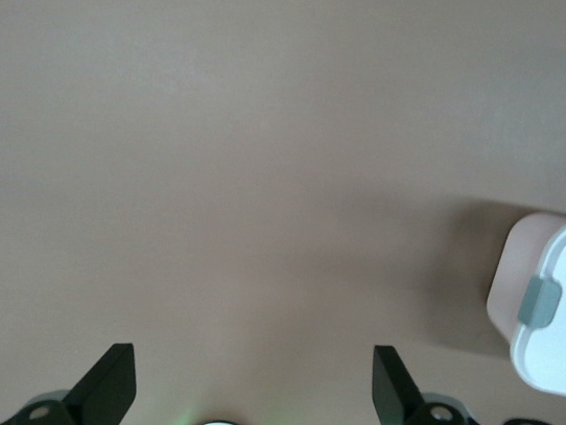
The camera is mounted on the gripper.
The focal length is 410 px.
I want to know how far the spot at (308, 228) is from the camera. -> approx. 25.3 inches
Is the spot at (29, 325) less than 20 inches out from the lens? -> no
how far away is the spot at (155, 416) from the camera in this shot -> approx. 28.3 inches
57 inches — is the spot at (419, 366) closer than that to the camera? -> yes
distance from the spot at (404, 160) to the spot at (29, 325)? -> approx. 26.9 inches
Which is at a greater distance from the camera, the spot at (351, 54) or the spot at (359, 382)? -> the spot at (359, 382)
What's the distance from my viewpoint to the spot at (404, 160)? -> approx. 24.3 inches
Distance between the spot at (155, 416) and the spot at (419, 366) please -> approx. 18.7 inches
